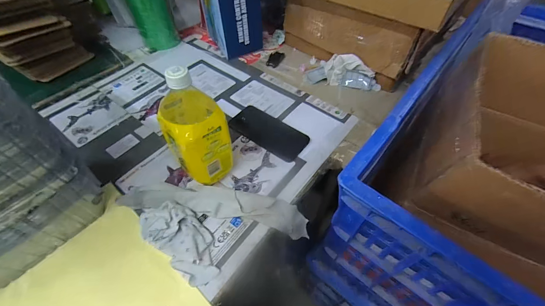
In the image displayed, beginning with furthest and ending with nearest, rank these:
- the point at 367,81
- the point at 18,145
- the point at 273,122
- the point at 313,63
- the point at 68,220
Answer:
the point at 313,63
the point at 367,81
the point at 273,122
the point at 68,220
the point at 18,145

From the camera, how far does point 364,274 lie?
0.531 meters

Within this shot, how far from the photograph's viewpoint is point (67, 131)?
52.5 cm

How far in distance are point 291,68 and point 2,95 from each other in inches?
21.85

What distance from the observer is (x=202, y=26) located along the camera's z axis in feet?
2.665

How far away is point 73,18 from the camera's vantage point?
2.136 feet

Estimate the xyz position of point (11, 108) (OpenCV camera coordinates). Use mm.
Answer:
(-268, -45, 259)

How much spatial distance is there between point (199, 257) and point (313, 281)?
742 millimetres

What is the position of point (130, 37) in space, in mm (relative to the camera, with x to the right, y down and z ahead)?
(-424, -347, 754)

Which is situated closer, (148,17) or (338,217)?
(338,217)

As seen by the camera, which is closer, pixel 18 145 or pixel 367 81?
pixel 18 145

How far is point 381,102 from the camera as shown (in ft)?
1.936

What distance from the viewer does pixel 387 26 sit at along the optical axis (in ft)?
1.702

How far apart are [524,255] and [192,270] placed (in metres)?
0.453

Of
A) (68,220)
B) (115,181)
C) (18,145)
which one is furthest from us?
(115,181)

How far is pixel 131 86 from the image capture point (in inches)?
24.30

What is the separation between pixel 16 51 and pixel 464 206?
89.3cm

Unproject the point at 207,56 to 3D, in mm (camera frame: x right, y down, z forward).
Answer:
(-180, -268, 700)

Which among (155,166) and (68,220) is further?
(155,166)

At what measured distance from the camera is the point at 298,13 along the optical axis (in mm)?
644

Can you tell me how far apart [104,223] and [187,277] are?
0.575 ft

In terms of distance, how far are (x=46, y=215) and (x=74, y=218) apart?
0.044 meters

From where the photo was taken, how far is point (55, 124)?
1.738 ft
